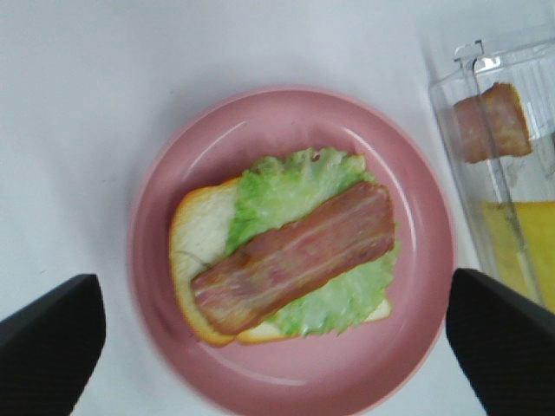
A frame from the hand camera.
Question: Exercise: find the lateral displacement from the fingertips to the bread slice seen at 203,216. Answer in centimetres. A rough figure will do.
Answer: Best guess: 4 cm left.

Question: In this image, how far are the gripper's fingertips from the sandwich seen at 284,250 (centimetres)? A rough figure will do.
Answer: It's 13 cm.

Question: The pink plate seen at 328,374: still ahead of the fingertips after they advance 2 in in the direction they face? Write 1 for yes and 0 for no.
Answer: 1

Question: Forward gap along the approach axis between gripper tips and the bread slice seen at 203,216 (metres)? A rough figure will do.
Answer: 0.12 m along the approach axis.

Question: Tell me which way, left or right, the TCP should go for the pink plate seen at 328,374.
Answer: Looks like right.

